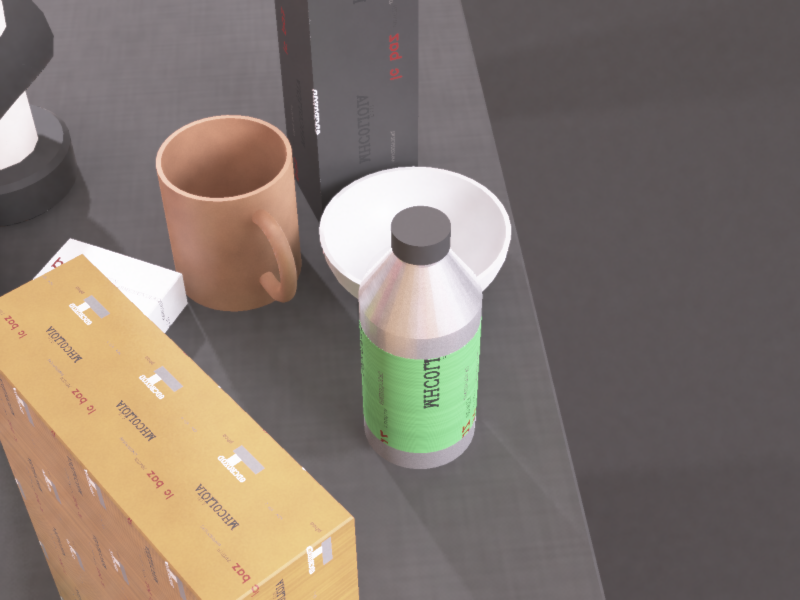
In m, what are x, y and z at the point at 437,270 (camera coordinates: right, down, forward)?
(0.019, -0.015, 0.623)

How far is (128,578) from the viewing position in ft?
1.57

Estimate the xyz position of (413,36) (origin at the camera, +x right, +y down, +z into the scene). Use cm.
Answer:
(0.8, -16.2, 76.5)

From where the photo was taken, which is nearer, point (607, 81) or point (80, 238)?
point (80, 238)

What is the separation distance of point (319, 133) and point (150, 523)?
407 millimetres

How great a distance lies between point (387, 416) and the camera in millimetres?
683

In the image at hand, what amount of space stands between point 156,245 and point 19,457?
324 millimetres

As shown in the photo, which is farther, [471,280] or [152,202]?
[152,202]

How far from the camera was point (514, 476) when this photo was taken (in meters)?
0.70

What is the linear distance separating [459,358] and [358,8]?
0.742 feet

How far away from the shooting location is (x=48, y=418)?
457 mm

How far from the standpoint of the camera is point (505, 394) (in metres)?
0.75

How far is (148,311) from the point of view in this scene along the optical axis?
757 mm

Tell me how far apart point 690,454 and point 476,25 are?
37.14 inches

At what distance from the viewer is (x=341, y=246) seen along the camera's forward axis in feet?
2.64

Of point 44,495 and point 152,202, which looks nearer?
point 44,495

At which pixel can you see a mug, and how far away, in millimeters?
(235, 227), 745 millimeters

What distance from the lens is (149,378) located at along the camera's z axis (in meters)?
0.47
